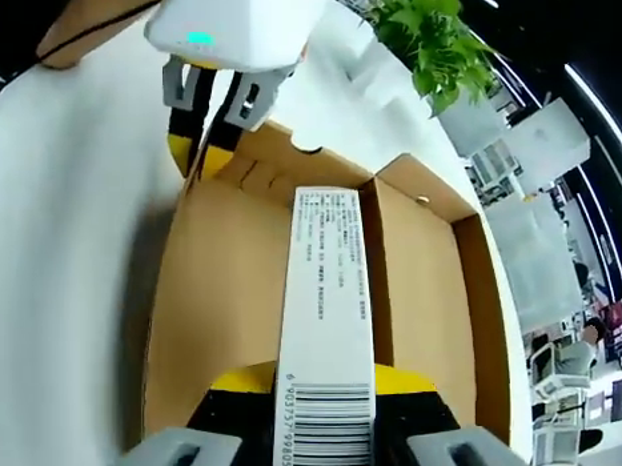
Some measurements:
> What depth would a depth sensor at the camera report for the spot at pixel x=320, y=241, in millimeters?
around 96mm
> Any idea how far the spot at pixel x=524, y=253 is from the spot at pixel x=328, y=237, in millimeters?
around 1019mm
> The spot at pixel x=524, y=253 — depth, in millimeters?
around 784mm
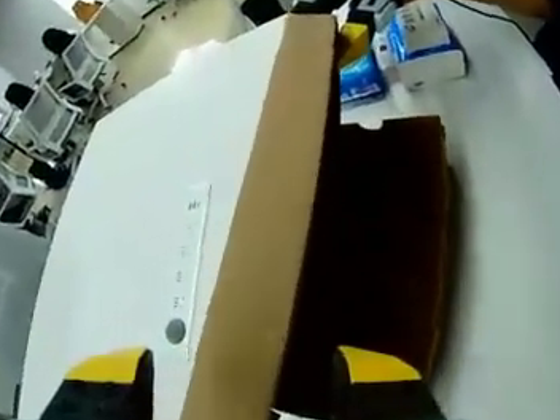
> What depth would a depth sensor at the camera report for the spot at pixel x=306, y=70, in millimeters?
around 205mm
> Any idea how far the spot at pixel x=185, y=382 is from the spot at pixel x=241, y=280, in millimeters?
around 349mm
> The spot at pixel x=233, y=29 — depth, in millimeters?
around 2480mm
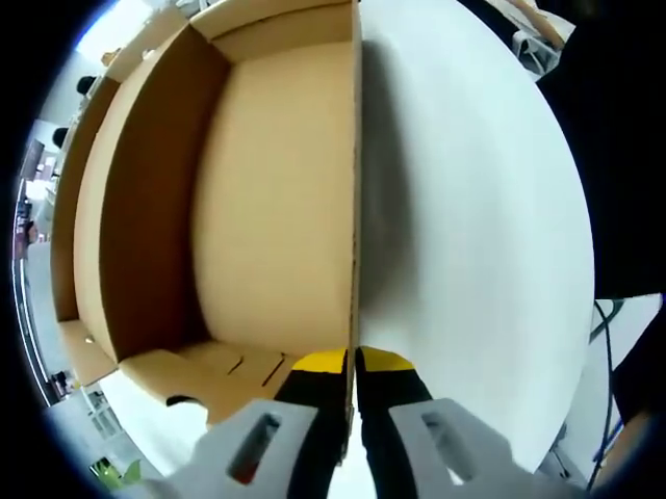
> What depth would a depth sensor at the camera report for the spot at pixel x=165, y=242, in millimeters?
around 134mm
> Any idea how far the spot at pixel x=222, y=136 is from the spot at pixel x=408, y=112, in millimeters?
around 158mm
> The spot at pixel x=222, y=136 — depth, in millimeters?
around 150mm
